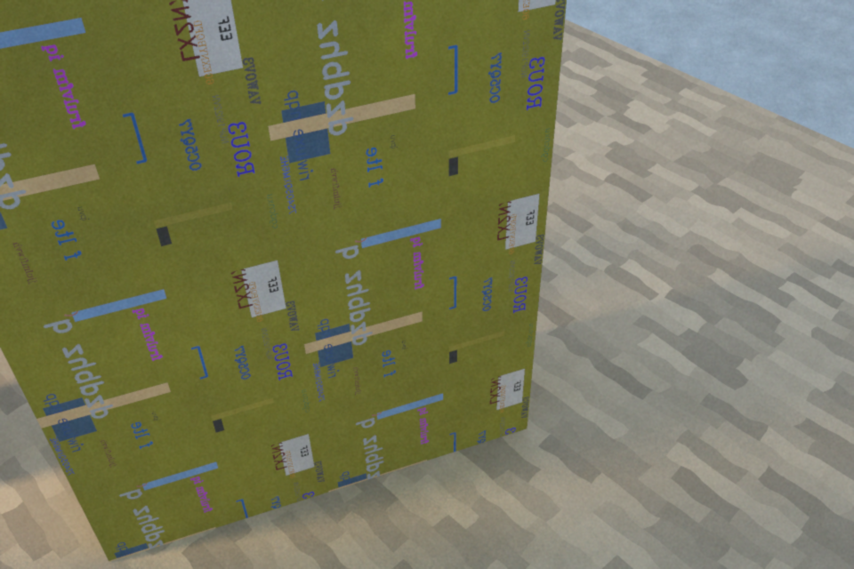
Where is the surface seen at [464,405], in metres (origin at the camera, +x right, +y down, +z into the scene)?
(0.018, 0.056, 0.432)

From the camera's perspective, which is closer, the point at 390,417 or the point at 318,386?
the point at 318,386

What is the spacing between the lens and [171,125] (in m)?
0.282

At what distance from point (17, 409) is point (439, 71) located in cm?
30.8

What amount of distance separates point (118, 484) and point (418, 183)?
179 mm

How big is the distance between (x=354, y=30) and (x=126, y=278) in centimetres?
11.4

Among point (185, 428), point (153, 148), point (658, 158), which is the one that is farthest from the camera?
point (658, 158)

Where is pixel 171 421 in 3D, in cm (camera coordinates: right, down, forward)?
(-10.1, 5.5, 36.9)

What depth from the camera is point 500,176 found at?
1.129 feet

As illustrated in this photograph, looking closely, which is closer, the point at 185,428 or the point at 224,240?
the point at 224,240

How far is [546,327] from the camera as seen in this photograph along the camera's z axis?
513 mm

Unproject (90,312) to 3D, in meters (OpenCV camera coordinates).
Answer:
(-0.115, 0.010, 0.319)

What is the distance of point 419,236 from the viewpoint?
35.0cm

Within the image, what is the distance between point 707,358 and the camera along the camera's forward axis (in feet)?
1.624

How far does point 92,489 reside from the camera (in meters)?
0.379

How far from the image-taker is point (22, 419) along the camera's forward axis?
475 mm

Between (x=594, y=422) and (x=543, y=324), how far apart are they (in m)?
0.070

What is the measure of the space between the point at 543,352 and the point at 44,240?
281mm

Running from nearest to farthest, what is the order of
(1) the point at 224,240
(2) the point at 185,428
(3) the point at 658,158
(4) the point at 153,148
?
1. (4) the point at 153,148
2. (1) the point at 224,240
3. (2) the point at 185,428
4. (3) the point at 658,158

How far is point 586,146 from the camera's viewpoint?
633 millimetres

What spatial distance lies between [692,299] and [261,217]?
29.6 centimetres

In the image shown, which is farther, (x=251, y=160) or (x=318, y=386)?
(x=318, y=386)

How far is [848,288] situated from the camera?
53.1cm
